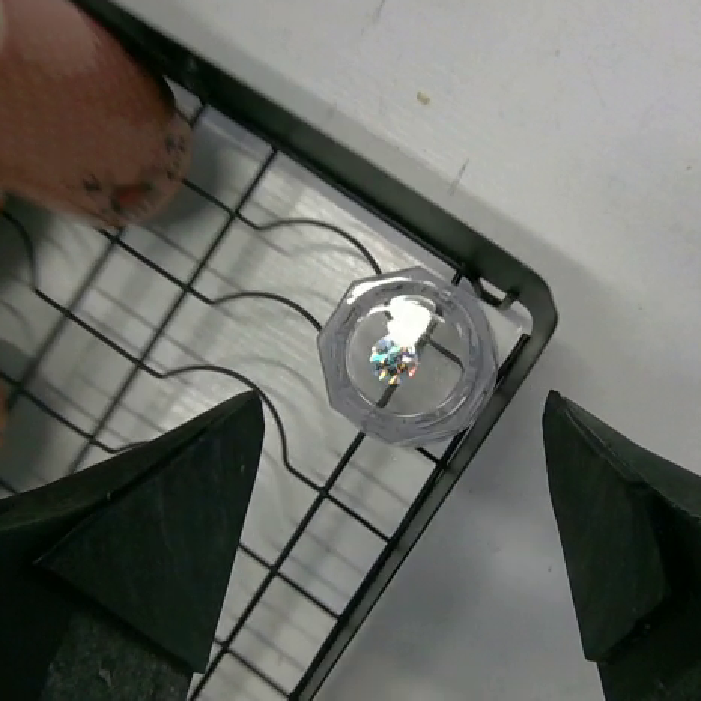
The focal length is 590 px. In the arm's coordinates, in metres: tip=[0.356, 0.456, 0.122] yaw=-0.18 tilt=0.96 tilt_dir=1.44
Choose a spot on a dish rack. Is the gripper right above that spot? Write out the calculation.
Dish rack: pixel (119, 333)
Spot straight below the gripper: (405, 408)
Error right in the picture ≈ -0.137 m
Error up in the picture ≈ 0.029 m
Picture right, in the arm's axes = (cos(yaw), sin(yaw)) = (cos(-0.18), sin(-0.18)) = (0.984, -0.179)
Picture up, in the arm's axes = (-sin(yaw), cos(yaw)) = (0.179, 0.984)
Move = error right × picture right + error up × picture up = -0.137 × (0.984, -0.179) + 0.029 × (0.179, 0.984) = (-0.130, 0.053) m
Target = tip + move = (0.356, 0.456) + (-0.130, 0.053) = (0.226, 0.509) m
Length of the move = √((-0.130)² + 0.053²) = 0.140 m
Lined up (within 0.02 m)? 0.140 ≥ 0.02, so no
